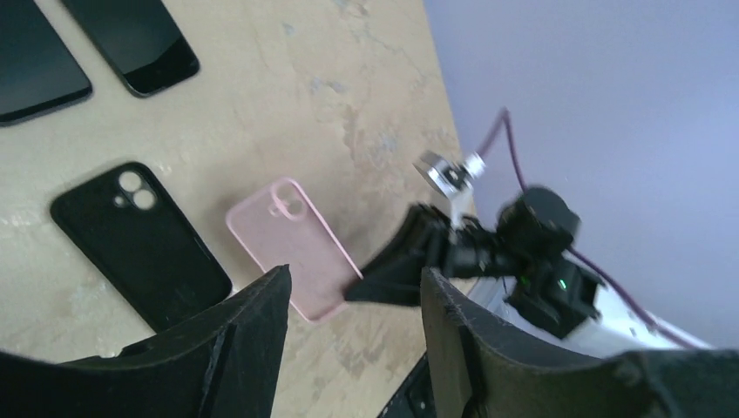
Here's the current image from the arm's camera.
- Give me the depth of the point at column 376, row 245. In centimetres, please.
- 54.6 centimetres
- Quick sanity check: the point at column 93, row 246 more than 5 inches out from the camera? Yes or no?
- yes
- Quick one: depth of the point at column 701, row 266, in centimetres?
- 61.4 centimetres
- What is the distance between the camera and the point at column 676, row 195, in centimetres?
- 59.4 centimetres
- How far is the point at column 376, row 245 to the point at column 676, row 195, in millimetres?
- 491 millimetres
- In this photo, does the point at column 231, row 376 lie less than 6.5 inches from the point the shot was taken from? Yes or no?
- yes
